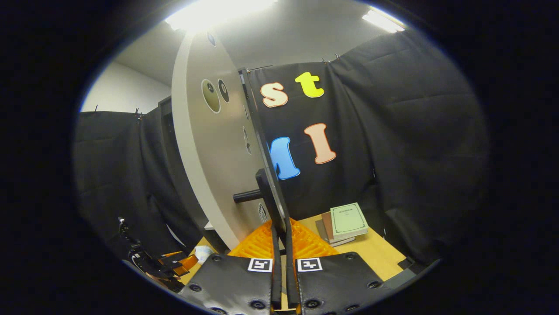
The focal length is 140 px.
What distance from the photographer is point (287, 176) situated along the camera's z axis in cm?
90.0

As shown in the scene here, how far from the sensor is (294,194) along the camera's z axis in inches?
36.19

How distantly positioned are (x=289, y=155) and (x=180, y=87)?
2.776 ft

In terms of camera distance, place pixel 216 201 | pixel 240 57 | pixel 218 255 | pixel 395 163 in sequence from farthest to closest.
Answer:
pixel 240 57 > pixel 395 163 > pixel 216 201 > pixel 218 255

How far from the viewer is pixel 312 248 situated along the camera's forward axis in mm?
79

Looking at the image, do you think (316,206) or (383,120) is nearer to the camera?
(383,120)

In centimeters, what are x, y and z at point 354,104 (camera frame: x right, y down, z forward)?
(53.9, -46.4, 83.4)

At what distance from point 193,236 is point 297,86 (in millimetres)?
1495

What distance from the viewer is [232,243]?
92 mm

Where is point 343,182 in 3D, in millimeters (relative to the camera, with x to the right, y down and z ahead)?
(468, 182, 946)

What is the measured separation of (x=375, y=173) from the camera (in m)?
0.78

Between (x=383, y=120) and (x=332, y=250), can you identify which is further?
(x=383, y=120)

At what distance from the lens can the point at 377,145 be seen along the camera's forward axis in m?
0.75

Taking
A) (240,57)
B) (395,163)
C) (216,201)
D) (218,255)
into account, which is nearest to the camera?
(218,255)

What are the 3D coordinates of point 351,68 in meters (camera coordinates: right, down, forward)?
(0.549, -0.798, 0.741)

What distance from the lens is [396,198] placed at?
63.2 centimetres

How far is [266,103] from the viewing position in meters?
0.90

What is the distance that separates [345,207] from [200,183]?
77.4cm

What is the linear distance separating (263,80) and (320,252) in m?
1.14

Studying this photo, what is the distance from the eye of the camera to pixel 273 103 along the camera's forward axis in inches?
35.74

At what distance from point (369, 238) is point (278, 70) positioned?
141.7 cm

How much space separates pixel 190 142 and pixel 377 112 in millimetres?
990

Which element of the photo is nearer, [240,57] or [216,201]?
[216,201]
